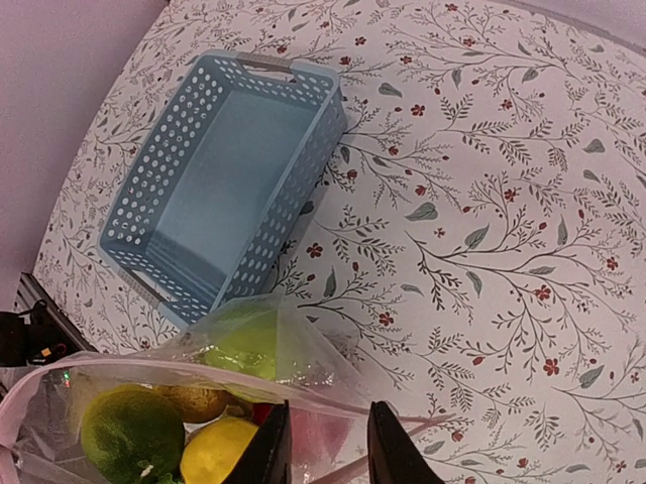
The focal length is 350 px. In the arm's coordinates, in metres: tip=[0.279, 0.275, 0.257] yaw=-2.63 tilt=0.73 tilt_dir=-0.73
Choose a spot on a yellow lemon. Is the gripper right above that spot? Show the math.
Yellow lemon: at (214, 451)
Where the gripper would land: (398, 350)
Offset right in the picture ~ -0.083 m
Offset up in the picture ~ -0.045 m
Picture right, in the arm's axes = (cos(yaw), sin(yaw)) = (cos(-2.63), sin(-2.63)) = (-0.872, -0.490)
Picture up, in the arm's axes = (-sin(yaw), cos(yaw)) = (0.490, -0.872)
Move = offset right * picture right + offset up * picture up = -0.083 * (-0.872, -0.490) + (-0.045) * (0.490, -0.872) = (0.050, 0.080) m
Target = tip + move = (0.279, 0.275) + (0.050, 0.080) = (0.329, 0.355) m
Length of the move = sqrt(0.050**2 + 0.080**2) = 0.094 m
Lined up (within 0.02 m)? 0.094 >= 0.02, so no
